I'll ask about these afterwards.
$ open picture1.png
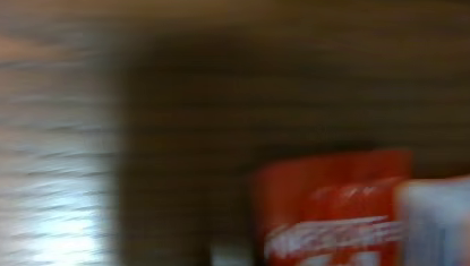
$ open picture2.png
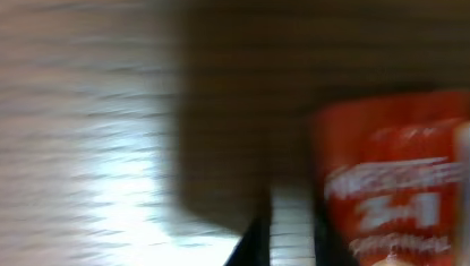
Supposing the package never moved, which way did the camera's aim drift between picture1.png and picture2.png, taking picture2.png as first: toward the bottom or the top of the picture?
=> the top
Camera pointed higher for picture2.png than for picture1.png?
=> no
